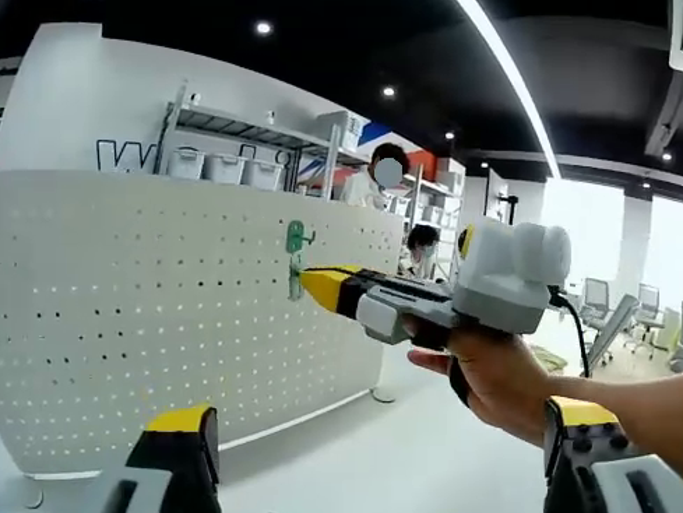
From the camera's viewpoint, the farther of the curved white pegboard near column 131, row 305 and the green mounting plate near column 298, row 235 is the green mounting plate.
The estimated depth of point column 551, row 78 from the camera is 206.4 cm.
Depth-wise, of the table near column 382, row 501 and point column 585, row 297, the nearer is the table near column 382, row 501.
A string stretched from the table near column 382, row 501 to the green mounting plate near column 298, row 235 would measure 37.9 cm.
